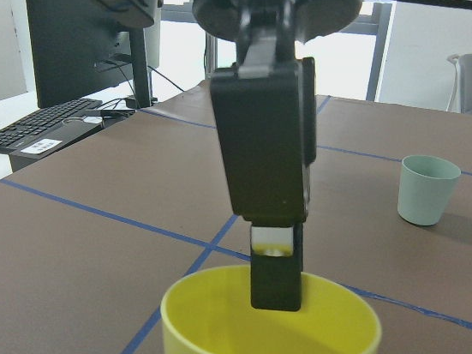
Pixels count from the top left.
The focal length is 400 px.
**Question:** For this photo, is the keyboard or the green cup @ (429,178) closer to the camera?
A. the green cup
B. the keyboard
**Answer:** A

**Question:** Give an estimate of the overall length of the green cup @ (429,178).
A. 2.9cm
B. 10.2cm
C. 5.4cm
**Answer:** B

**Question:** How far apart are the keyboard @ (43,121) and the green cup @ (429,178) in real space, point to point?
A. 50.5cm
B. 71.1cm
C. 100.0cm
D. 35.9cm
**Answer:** C

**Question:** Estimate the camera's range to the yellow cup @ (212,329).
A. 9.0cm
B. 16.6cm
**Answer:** B

